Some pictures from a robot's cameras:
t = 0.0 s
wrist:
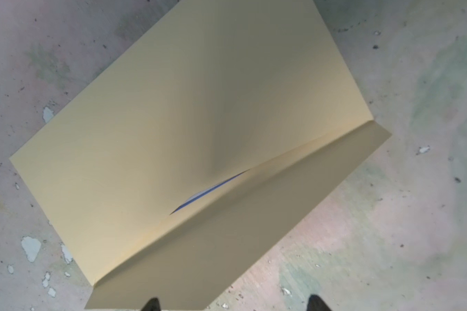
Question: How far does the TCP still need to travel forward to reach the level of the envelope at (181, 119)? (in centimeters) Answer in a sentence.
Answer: Moving straight along its axis, the tool tip reaches the level of the envelope at (181, 119) after 8.0 centimetres.

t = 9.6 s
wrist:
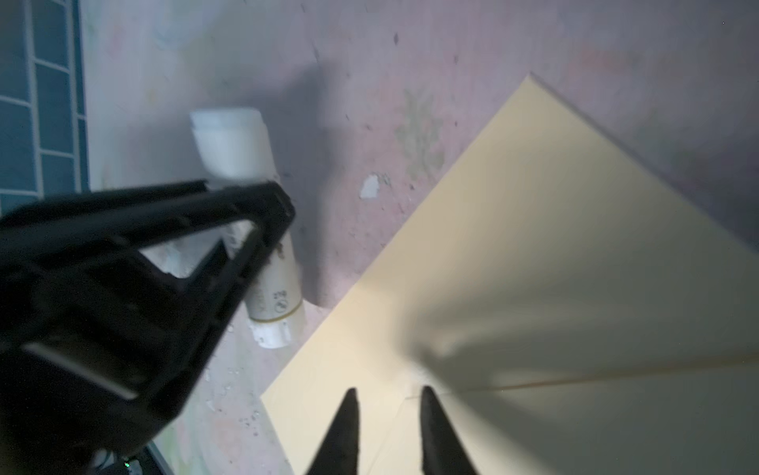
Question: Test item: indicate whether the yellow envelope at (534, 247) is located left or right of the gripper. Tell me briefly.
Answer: The yellow envelope at (534, 247) lies to the gripper's right.

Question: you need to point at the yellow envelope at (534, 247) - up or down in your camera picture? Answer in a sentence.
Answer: For the jaws to point directly at the yellow envelope at (534, 247), the camera frame direction is up.

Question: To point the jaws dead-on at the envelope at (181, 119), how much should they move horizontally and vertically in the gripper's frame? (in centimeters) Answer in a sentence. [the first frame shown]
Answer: To point right at the envelope at (181, 119), I need to shift 2.9 centimetres to the left and 5.1 centimetres up.

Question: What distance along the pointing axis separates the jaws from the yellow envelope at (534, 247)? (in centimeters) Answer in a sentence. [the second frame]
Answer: The along-axis distance from the fingertips to the yellow envelope at (534, 247) works out to 1.7 centimetres.

